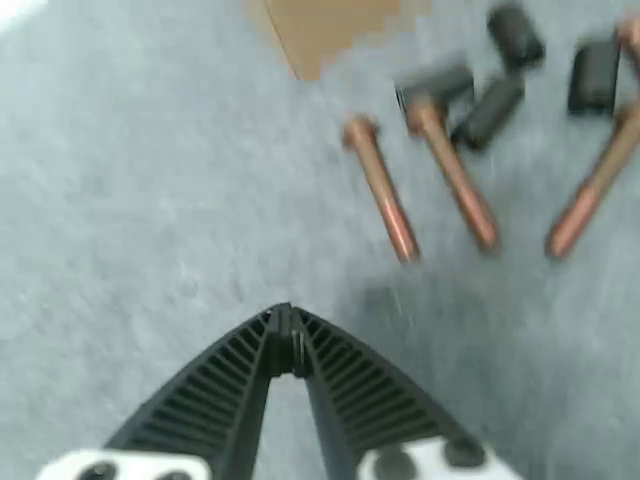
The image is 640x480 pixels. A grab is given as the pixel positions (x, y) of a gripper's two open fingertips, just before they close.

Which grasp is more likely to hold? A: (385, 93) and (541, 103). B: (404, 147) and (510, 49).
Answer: A

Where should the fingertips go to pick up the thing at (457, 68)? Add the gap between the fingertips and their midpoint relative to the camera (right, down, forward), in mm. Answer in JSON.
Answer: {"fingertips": [[400, 158], [540, 90]], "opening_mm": 72, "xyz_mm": [72, -55, 215]}

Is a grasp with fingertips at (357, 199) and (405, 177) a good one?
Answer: Yes

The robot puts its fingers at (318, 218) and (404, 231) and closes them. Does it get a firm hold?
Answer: No

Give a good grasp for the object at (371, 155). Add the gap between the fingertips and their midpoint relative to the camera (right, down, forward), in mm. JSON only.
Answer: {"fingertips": [[349, 205], [415, 177]], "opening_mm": 34, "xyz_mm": [30, -23, 214]}

